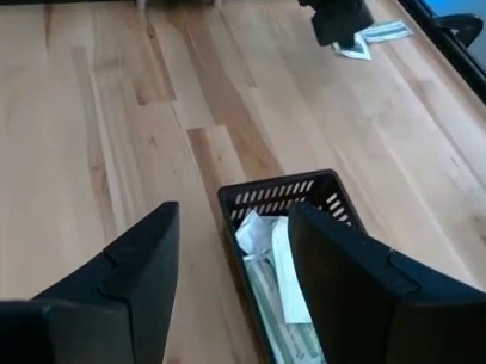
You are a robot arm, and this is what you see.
The axial distance from the jaws to the green-and-white strip packet at (x=293, y=338) is thirteen centimetres.
The lateral offset of the green-and-white strip packet at (x=293, y=338) from the gripper fingertips is six centimetres right.
